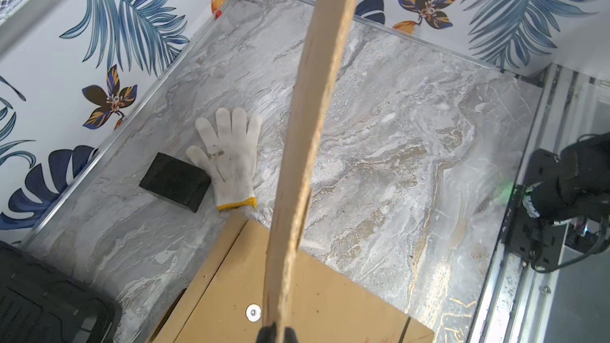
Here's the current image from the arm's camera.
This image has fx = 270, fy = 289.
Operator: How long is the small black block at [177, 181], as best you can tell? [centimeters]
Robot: Tip to tip, the small black block at [177, 181] measures about 11.2 centimeters.
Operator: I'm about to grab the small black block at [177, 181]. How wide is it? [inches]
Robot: Side to side, the width of the small black block at [177, 181] is about 2.8 inches.
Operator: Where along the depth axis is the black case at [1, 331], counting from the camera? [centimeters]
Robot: The estimated depth of the black case at [1, 331] from the camera is 37.7 centimeters.
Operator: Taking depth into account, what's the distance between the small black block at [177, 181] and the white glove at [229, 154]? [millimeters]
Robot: The small black block at [177, 181] and the white glove at [229, 154] sit about 110 millimeters from each other.
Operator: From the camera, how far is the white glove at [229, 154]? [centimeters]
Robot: Measured from the camera, the white glove at [229, 154] is 53.6 centimeters away.
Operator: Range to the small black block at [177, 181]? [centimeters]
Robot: The camera sees the small black block at [177, 181] at a depth of 48.5 centimeters.
